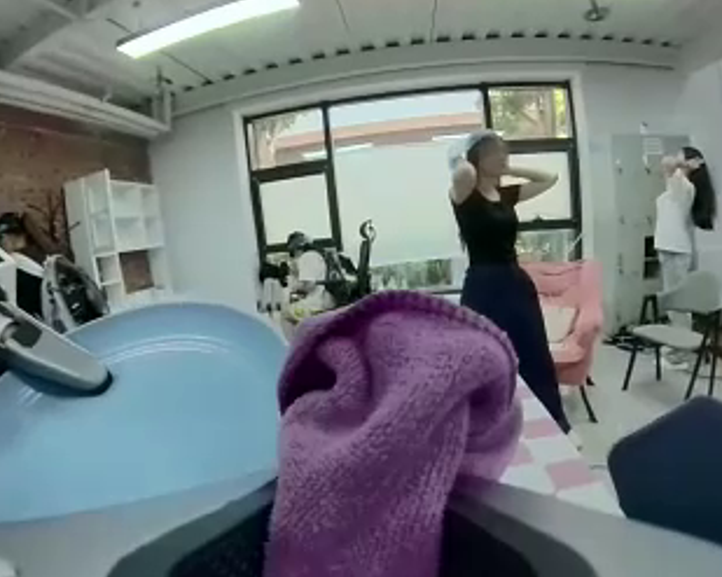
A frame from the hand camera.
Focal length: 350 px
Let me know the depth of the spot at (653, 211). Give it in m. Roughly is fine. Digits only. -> 2.7
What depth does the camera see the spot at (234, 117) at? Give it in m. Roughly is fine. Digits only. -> 3.6
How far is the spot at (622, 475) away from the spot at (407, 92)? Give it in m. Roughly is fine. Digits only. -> 3.9
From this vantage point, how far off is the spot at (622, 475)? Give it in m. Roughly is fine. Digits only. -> 0.6
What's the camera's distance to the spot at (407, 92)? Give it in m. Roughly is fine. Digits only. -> 3.6
